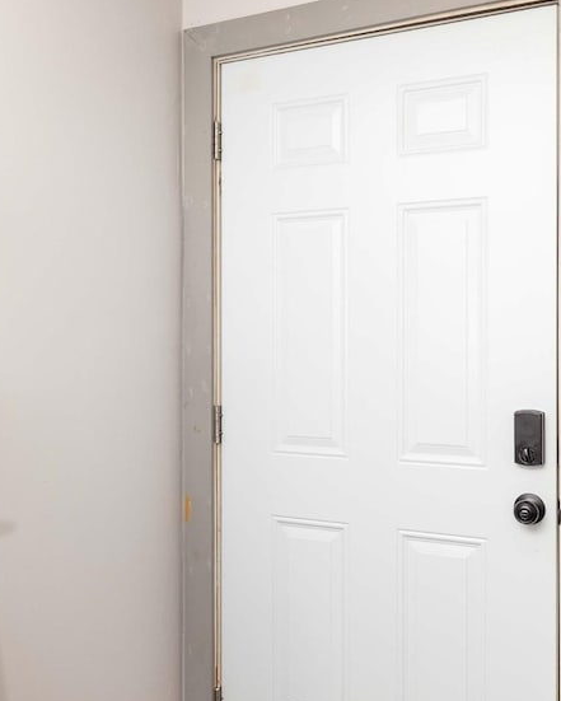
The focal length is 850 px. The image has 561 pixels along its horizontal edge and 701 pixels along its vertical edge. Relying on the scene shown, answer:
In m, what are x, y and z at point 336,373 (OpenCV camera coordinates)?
(0.15, 0.06, 2.21)

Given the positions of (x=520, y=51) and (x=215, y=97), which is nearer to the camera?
(x=520, y=51)

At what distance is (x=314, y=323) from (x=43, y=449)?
2.48 feet

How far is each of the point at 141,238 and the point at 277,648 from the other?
1159mm

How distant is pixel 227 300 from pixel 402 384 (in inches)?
21.8

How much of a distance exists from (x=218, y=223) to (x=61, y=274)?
0.53 meters

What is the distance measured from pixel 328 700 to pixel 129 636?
21.6 inches

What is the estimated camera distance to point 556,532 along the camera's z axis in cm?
195

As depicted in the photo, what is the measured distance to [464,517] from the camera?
2.05 metres

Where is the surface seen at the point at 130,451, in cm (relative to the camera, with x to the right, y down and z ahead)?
(-39, 26, 221)

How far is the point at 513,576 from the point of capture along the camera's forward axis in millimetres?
1994

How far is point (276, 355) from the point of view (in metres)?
2.28

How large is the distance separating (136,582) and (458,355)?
1023 mm

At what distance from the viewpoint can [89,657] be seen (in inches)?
81.5

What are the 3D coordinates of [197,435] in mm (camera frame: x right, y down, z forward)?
(-230, 237, 2361)

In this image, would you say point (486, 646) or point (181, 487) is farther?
point (181, 487)

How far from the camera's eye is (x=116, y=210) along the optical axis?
2.16m

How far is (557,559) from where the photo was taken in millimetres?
1946

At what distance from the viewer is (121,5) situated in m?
2.18

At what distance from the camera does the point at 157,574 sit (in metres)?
2.31
